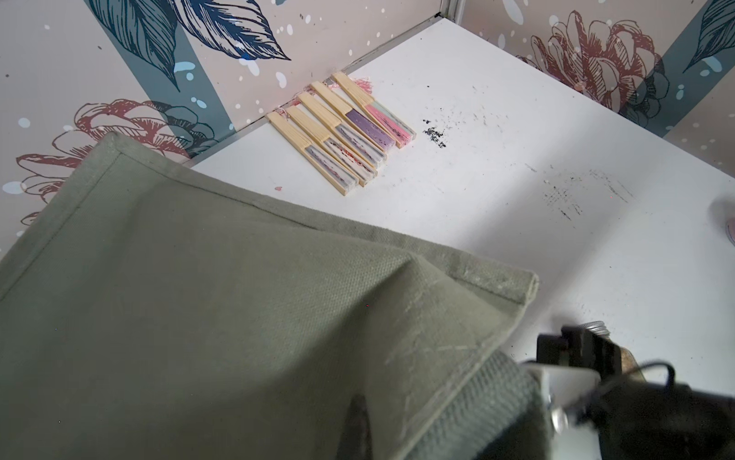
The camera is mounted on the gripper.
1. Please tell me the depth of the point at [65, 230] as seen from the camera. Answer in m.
0.191 m
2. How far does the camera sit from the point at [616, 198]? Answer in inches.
18.1 in
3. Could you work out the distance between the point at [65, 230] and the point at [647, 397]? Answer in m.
0.351 m
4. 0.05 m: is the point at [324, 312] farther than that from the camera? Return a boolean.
True
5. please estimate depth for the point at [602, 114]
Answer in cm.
55.0 cm
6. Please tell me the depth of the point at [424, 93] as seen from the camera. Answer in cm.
57.6 cm
